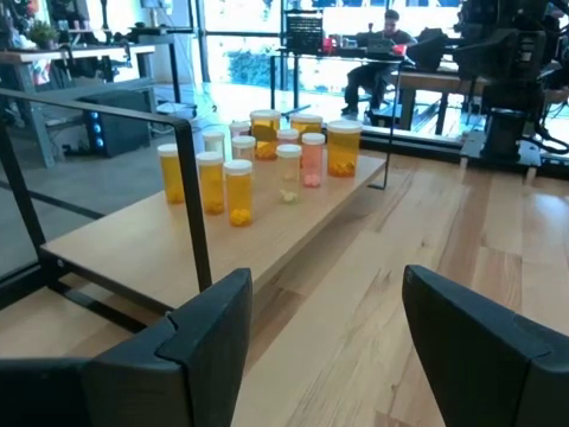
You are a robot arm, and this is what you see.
- Give me the depth of the surface at (268, 187). Give it in millimetres. No need to be exact. Tell me briefly.
- Estimated at 470 millimeters.
- Give an estimate of the distance between the surface at (268, 187) and the surface at (294, 78). Give it in millimetres. No need to be exact. Tell me briefly.
- Estimated: 3323 millimeters.
- how far away is the surface at (206, 32) from the camera in this shot
Give it in millimetres. No need to be exact. Tell me briefly.
- About 3925 millimeters from the camera.
- Give the depth of the surface at (313, 286) relative to the camera. Give it in millimetres. No need to be exact. Answer in a sentence.
- The camera is 368 millimeters from the surface at (313, 286).
